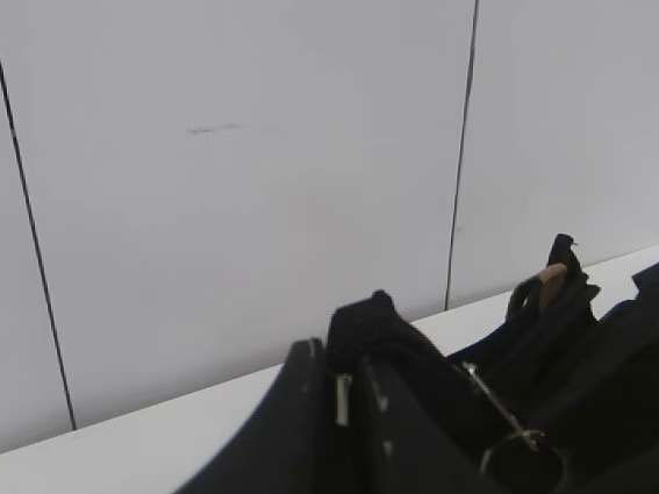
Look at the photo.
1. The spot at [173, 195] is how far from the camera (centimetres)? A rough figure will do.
46 centimetres.
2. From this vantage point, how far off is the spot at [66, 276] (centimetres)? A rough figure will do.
44 centimetres.
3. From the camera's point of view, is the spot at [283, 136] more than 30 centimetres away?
Yep.
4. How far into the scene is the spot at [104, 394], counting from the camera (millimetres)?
491 millimetres.
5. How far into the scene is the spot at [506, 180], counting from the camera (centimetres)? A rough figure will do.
65 centimetres.
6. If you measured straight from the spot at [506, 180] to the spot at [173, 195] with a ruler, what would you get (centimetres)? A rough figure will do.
38 centimetres.
